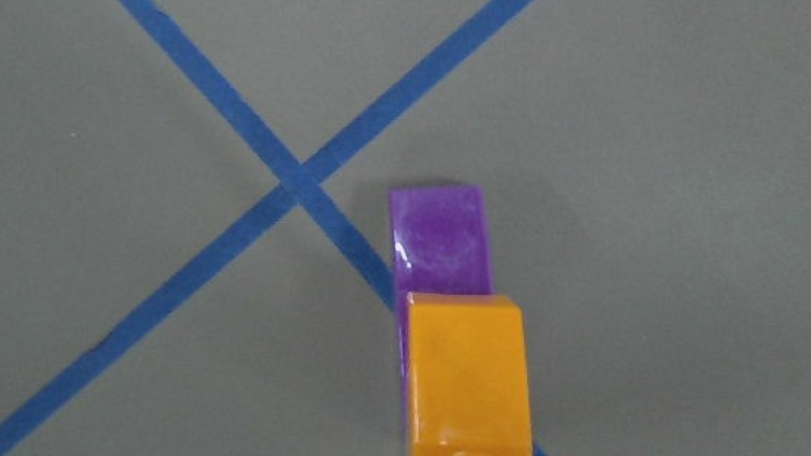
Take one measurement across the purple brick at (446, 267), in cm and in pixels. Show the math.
Real size ~ 3.0 cm
Edges: (394, 271), (489, 265)
Size in pixels = sqrt((489 - 394)**2 + (271 - 265)**2) = 95 px
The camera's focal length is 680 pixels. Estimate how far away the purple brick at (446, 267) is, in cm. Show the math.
Distance = focal length * real size / size in pixels = 680 * 3.0 / 95 = 21.5 cm
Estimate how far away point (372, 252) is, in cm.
24.5
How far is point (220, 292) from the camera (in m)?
0.248
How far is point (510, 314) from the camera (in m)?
0.176
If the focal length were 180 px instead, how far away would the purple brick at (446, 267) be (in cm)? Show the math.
Distance = focal length * real size / size in pixels = 180 * 3.0 / 95 = 5.7 cm
